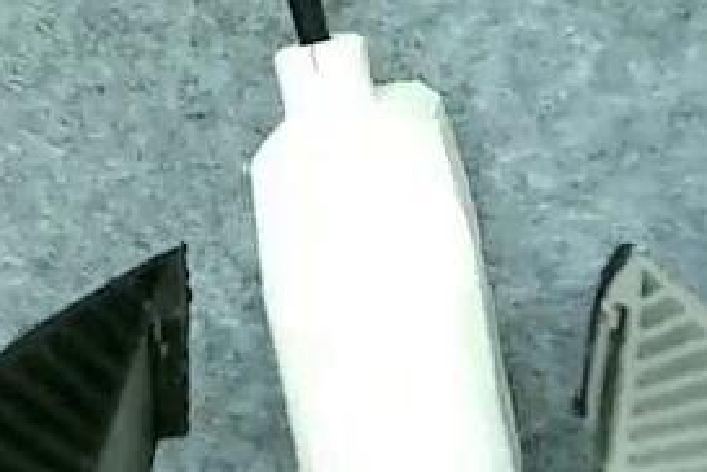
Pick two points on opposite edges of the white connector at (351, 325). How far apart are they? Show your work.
True size ~ 2.3 cm
Edge pixels: (274, 341), (490, 299)
Size in pixels = sqrt((490 - 274)**2 + (341 - 299)**2) = 220 px
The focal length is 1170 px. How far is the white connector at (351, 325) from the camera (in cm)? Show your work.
Distance from the camera = focal length * true size / size in pixels = 1170 * 2.3 / 220 = 12.2 cm
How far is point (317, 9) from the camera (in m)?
0.128
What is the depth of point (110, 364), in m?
0.114
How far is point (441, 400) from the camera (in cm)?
12.0
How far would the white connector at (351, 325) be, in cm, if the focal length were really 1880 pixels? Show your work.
Distance from the camera = focal length * true size / size in pixels = 1880 * 2.3 / 220 = 19.7 cm
